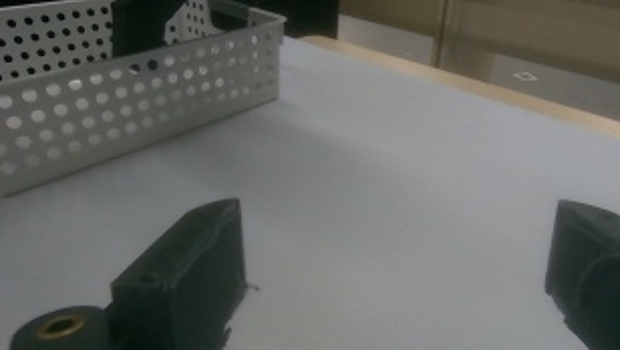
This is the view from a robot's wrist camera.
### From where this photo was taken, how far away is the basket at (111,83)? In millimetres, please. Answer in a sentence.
That's 340 millimeters.

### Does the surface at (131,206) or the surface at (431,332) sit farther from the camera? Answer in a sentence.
That's the surface at (131,206).

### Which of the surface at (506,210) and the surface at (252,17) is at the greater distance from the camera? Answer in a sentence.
The surface at (252,17) is farther.

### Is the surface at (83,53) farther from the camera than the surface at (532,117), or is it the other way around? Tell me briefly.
The surface at (83,53), by depth.

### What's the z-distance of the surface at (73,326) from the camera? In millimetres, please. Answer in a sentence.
Its depth is about 64 millimeters.

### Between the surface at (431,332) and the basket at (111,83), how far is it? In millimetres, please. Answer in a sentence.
My estimate is 283 millimeters.

